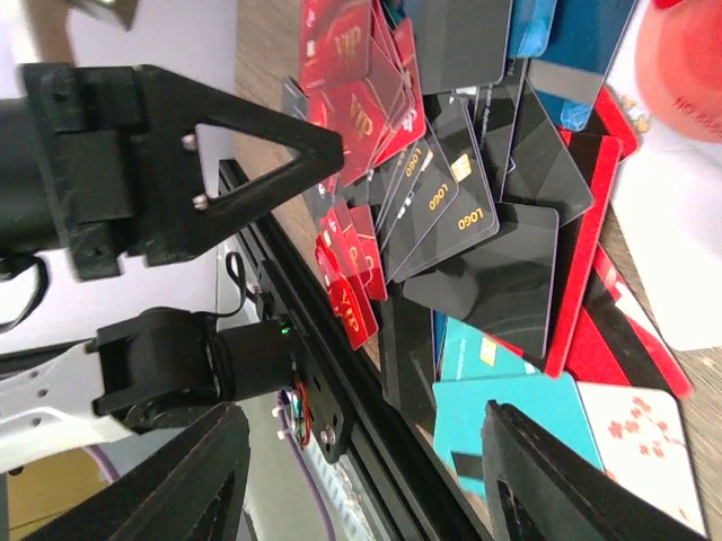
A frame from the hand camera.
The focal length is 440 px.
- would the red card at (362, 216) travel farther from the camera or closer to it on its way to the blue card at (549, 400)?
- closer
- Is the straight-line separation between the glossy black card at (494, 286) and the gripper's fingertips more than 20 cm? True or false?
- false
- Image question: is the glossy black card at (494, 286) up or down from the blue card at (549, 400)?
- up
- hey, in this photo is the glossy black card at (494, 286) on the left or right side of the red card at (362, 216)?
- right
